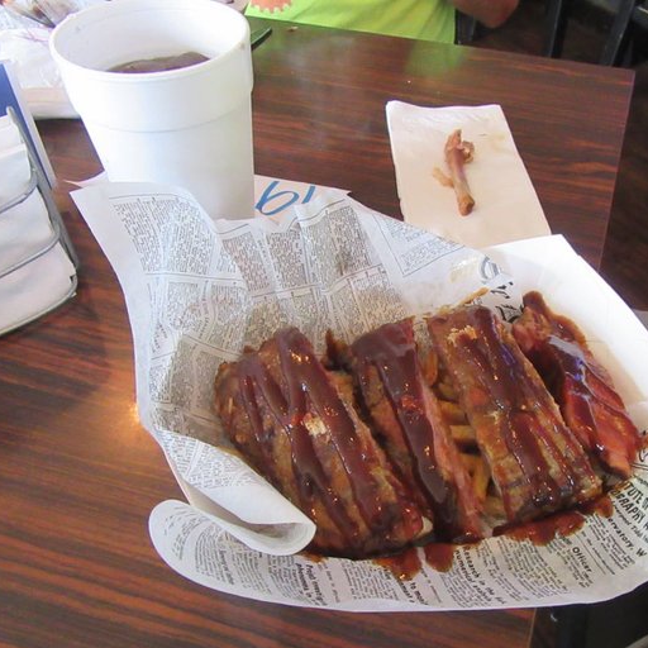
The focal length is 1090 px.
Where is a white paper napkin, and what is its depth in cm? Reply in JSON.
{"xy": [482, 175], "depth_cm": 71.9}
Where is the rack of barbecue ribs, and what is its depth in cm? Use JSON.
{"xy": [428, 425], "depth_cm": 53.5}
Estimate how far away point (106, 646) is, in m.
0.466
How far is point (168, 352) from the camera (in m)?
0.537
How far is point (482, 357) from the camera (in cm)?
55.7
